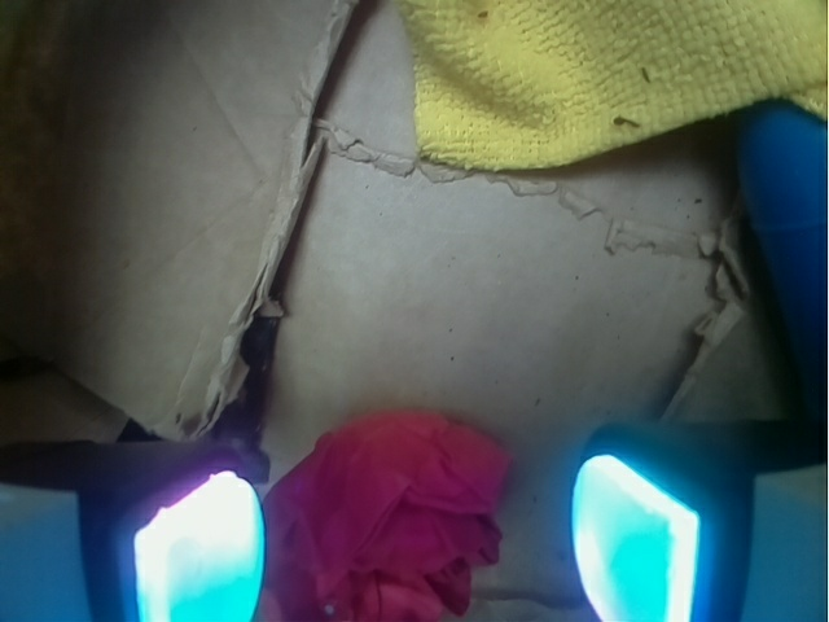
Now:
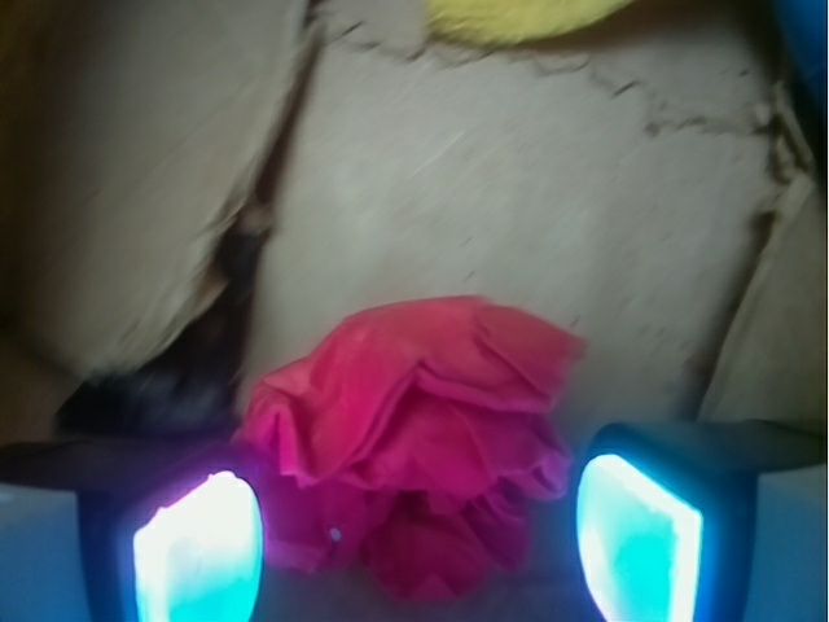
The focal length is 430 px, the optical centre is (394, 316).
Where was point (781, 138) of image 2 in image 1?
[722, 266]
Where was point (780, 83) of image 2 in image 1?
[729, 220]
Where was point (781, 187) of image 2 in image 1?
[718, 306]
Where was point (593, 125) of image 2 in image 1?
[558, 242]
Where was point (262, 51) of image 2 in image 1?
[274, 155]
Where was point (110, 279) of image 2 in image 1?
[150, 345]
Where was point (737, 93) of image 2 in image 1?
[689, 220]
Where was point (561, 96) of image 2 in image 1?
[532, 215]
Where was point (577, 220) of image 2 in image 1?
[539, 323]
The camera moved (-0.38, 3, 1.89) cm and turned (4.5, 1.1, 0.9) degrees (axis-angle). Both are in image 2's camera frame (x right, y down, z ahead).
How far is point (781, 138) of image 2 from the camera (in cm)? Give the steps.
Same point in image 1: (722, 266)
Lens distortion: too large to triangulate
Depth by eye ≈ 7.6 cm
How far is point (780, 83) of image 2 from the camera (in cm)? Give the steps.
Same point in image 1: (729, 220)
Lens distortion: too large to triangulate
Depth by eye ≈ 7.5 cm
